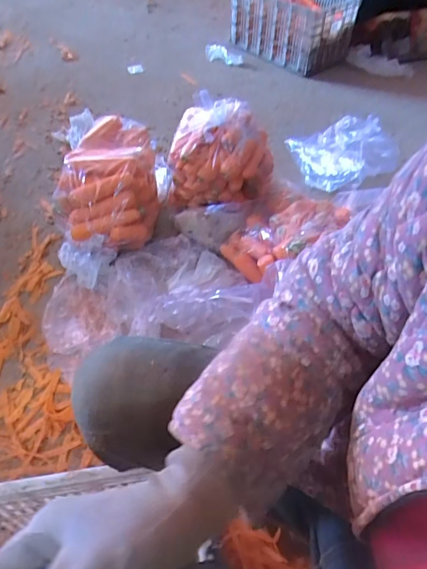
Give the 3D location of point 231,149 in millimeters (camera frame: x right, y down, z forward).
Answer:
(47, -352, 1102)

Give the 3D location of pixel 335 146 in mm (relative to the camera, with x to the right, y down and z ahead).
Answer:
(420, -474, 1449)

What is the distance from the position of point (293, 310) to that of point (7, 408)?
82.4cm

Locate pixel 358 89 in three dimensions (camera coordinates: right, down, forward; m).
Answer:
(0.690, -0.930, 2.013)

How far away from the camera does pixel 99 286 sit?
1.132 m

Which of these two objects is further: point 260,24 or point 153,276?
point 260,24

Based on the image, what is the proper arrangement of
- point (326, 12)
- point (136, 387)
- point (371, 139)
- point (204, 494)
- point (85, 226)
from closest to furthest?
1. point (204, 494)
2. point (136, 387)
3. point (85, 226)
4. point (371, 139)
5. point (326, 12)

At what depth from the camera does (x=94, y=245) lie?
1150 mm

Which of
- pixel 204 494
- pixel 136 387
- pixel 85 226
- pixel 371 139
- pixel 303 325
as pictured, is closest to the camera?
pixel 204 494

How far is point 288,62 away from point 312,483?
6.321ft

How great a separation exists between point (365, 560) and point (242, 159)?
0.986 meters

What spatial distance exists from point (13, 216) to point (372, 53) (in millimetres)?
1756

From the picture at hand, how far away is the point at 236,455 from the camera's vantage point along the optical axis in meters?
0.260

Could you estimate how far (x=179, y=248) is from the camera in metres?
1.219

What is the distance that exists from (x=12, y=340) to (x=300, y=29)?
5.419 ft

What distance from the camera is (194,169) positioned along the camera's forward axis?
113.1 centimetres

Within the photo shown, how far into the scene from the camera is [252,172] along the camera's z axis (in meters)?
1.115

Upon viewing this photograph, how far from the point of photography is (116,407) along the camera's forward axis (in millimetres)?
433

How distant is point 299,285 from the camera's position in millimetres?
344

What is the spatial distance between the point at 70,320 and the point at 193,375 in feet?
2.277

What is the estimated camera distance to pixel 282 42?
185.2cm

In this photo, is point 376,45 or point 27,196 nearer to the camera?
point 27,196
